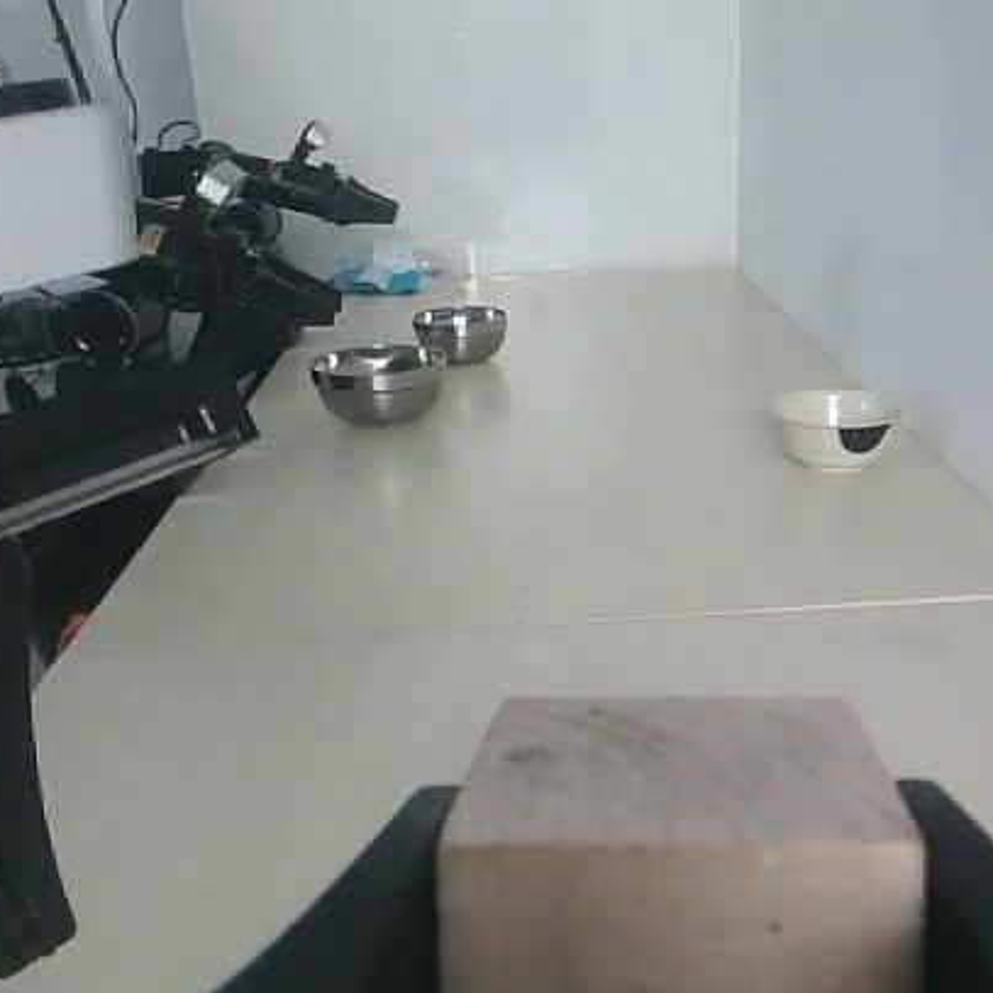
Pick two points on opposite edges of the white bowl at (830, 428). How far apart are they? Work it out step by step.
Real size: about 10.3 cm
Edge pixels: (781, 430), (891, 430)
Apparent size = 891 - 781 = 110 px
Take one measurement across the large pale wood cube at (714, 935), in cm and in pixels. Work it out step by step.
Real size: about 3.7 cm
Edge pixels: (442, 935), (921, 935)
Apparent size = 921 - 442 = 479 px
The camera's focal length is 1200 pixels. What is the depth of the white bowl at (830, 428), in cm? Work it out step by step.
Distance from the camera = focal length * real size / apparent size = 1200 * 10.3 / 110 = 112.4 cm
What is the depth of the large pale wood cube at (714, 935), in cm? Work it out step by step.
Distance from the camera = focal length * real size / apparent size = 1200 * 3.7 / 479 = 9.3 cm
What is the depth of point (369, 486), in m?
1.105
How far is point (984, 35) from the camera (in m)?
1.010
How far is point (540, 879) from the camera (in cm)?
9.4
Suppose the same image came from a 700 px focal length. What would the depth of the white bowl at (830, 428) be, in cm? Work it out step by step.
Distance from the camera = focal length * real size / apparent size = 700 * 10.3 / 110 = 65.5 cm
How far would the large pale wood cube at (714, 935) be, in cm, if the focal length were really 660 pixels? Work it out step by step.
Distance from the camera = focal length * real size / apparent size = 660 * 3.7 / 479 = 5.1 cm
